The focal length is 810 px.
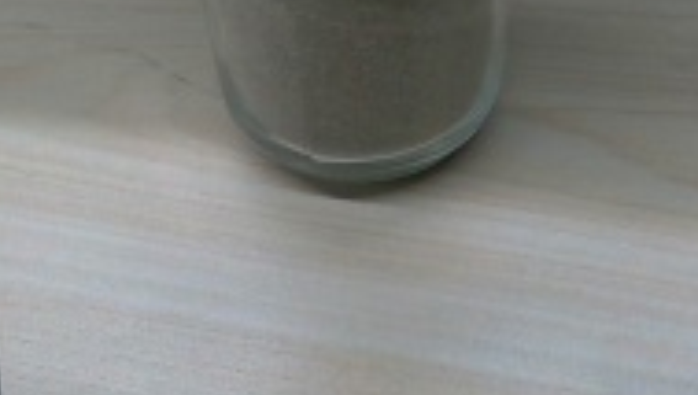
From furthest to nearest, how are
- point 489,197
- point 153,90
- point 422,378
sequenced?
point 153,90, point 489,197, point 422,378

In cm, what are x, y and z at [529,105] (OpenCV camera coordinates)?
(4.7, -2.4, 21.5)

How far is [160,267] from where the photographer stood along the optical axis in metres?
0.18

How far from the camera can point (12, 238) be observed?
0.19 meters

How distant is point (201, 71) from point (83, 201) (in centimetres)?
5.5

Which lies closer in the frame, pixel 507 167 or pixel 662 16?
pixel 507 167

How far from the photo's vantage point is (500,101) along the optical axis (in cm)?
21.7

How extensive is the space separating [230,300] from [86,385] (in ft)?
0.12

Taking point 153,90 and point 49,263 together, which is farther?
point 153,90

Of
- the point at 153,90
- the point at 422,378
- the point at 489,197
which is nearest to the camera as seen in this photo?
the point at 422,378

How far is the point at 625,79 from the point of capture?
0.22 m

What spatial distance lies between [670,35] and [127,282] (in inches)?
6.44

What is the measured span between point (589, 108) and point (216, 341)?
4.47 inches

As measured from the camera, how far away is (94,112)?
8.75 inches

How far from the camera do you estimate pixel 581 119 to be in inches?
8.25

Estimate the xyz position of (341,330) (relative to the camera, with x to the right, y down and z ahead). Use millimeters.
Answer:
(-2, 28, 169)

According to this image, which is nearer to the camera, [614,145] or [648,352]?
[648,352]

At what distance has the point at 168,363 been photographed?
6.50 inches

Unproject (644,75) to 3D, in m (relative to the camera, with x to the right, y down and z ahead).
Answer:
(0.079, -0.033, 0.220)

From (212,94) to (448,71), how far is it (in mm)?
75

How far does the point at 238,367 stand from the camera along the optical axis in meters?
0.16

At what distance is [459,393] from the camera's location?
157 mm

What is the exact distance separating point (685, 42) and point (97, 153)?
0.16 m
